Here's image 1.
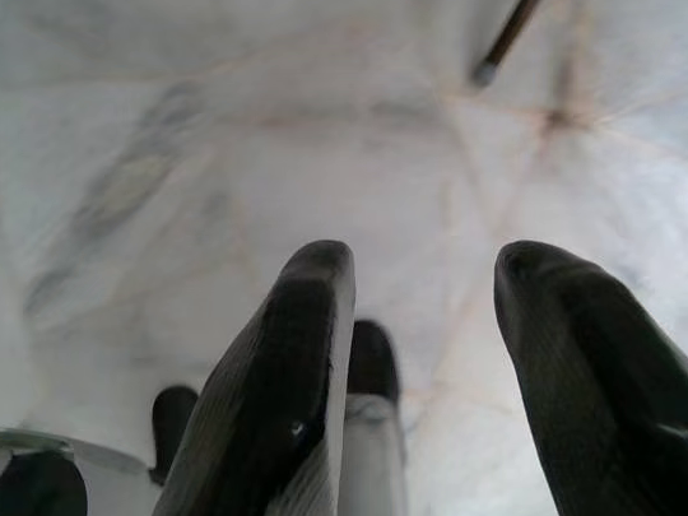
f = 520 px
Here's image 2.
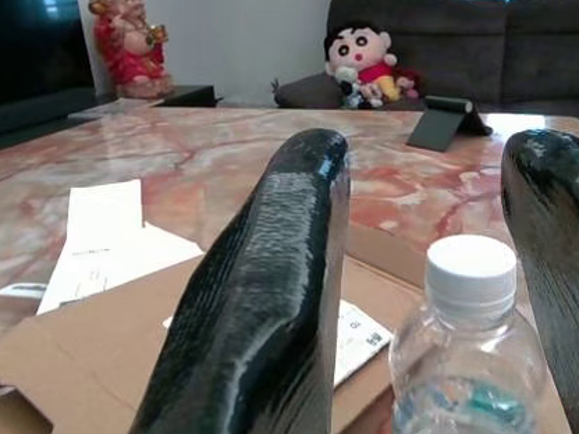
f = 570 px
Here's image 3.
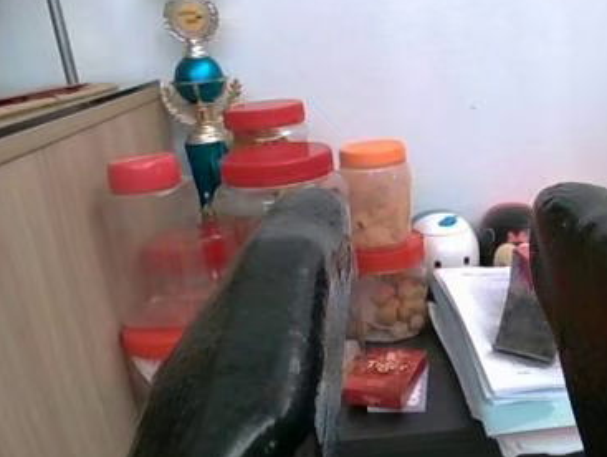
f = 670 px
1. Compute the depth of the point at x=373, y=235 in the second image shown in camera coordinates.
44.6 cm
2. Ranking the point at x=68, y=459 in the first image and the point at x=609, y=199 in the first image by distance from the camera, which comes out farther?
the point at x=609, y=199 in the first image
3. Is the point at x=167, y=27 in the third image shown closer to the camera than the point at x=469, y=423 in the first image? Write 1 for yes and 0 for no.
0
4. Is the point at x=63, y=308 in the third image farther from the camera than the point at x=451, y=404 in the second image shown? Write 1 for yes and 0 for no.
1
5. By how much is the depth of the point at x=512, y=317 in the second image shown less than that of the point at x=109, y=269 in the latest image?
49.0 cm
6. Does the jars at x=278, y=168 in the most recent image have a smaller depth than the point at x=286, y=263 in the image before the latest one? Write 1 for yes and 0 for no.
0
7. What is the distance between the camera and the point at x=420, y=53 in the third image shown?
92.0 cm
